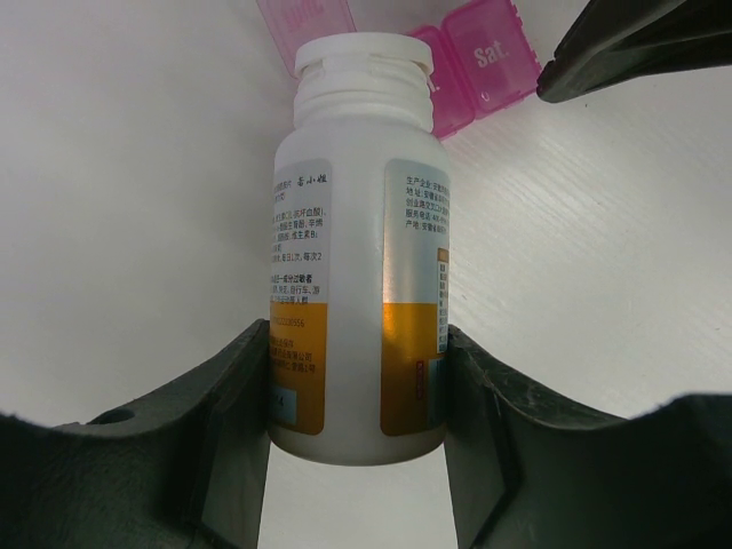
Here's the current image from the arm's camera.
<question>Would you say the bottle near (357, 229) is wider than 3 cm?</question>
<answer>yes</answer>
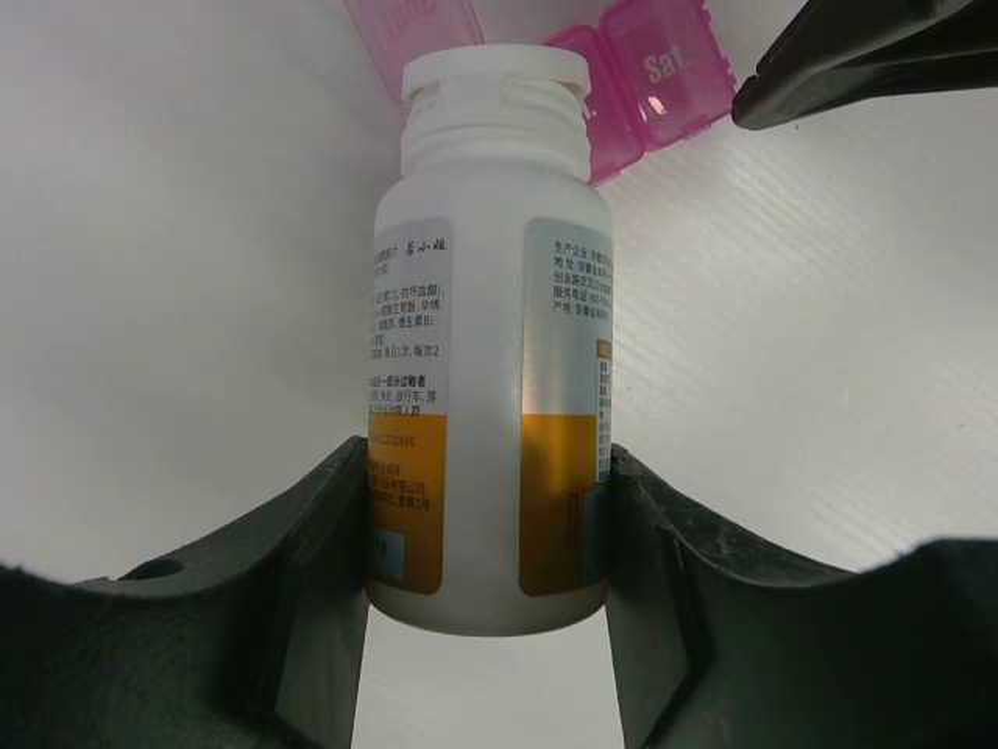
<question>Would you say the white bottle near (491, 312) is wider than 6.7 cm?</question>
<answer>no</answer>
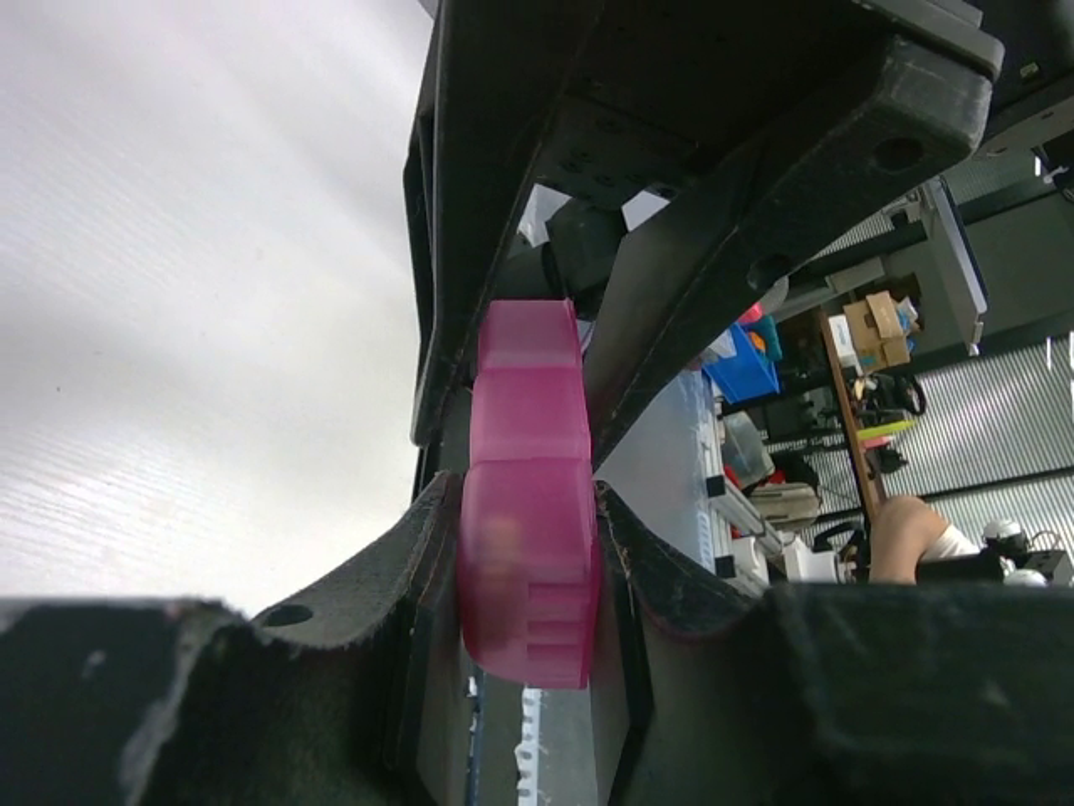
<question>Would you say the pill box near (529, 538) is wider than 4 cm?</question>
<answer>no</answer>
